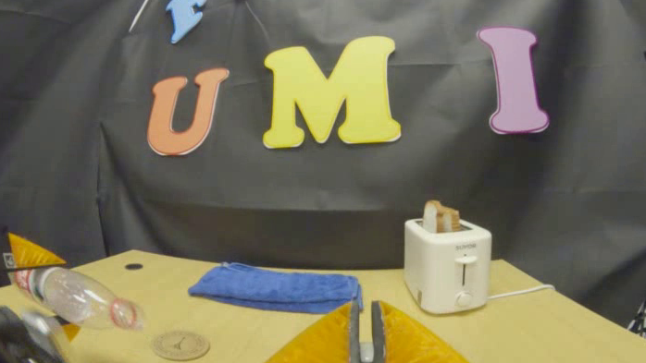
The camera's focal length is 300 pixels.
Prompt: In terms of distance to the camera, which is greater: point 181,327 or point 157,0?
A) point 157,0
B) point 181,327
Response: A

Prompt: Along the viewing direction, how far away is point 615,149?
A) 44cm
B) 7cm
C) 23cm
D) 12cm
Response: A

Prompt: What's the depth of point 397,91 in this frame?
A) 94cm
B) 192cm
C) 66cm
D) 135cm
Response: C

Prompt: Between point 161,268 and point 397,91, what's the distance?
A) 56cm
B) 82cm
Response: B

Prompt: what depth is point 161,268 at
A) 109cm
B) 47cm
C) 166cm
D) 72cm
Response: D

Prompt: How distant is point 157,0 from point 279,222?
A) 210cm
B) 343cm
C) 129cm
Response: C

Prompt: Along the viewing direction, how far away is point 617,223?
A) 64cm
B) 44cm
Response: B

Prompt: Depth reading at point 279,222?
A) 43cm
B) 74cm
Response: B

